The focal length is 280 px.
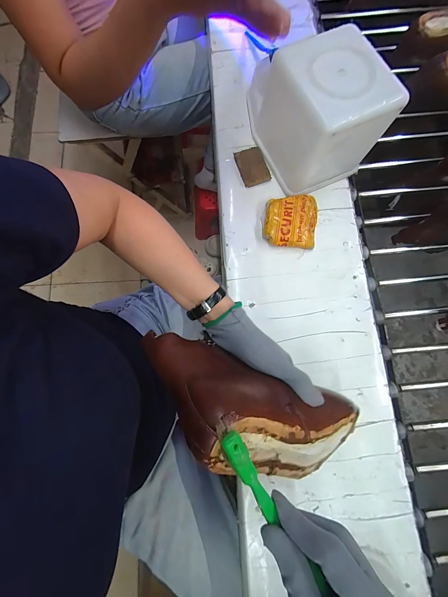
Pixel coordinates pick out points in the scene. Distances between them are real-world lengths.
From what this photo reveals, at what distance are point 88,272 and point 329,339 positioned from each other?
112.3 cm

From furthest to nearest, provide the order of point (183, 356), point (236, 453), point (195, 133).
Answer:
point (195, 133) → point (183, 356) → point (236, 453)

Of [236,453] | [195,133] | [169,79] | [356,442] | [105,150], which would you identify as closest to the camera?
[236,453]

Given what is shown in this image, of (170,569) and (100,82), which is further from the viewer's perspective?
(170,569)

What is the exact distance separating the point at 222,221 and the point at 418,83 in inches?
16.98

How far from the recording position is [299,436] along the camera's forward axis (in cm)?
28.1

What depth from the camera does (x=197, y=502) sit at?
0.503m

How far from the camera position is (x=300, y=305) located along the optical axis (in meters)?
0.464

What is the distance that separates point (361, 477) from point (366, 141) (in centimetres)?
47.5

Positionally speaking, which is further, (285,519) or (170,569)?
(170,569)

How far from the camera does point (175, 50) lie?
56.2 cm

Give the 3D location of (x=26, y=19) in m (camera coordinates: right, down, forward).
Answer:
(-0.277, -0.391, 0.328)

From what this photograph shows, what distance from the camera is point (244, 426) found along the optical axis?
230mm

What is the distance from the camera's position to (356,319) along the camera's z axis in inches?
18.24

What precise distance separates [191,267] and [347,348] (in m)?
0.290

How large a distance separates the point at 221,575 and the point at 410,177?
76.6 centimetres

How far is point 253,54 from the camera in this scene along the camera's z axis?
53.1cm

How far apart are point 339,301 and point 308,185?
0.201 meters

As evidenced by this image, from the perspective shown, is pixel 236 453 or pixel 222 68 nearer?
pixel 236 453

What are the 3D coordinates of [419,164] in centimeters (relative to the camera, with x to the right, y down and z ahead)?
(38.7, -27.3, 55.1)

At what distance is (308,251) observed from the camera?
47.3cm

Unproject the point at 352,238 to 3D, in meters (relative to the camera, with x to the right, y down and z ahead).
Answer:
(0.217, -0.107, 0.479)

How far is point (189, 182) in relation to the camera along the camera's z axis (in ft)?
4.486
